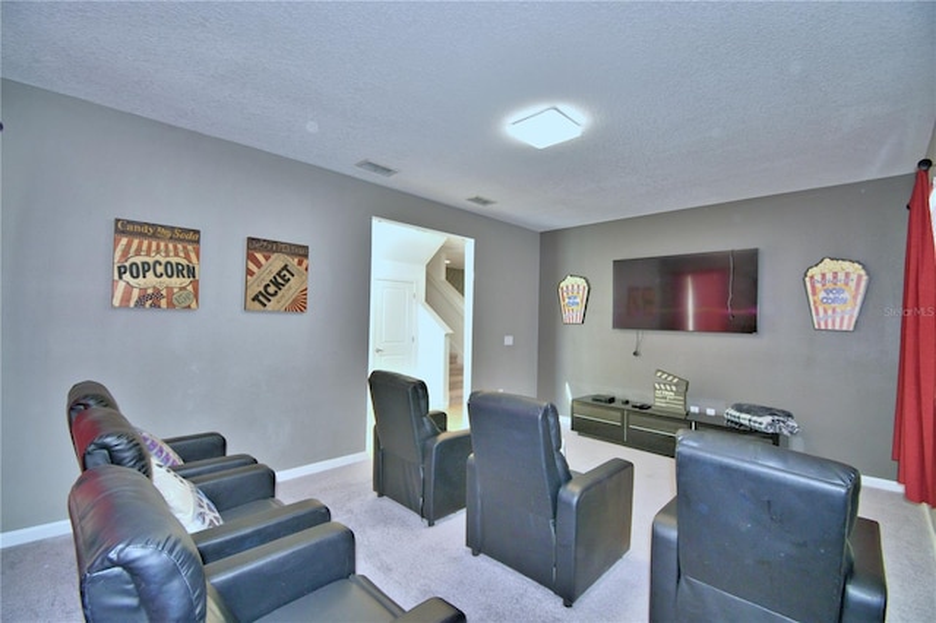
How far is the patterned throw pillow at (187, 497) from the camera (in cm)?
162.4
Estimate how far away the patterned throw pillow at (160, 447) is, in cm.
203.7
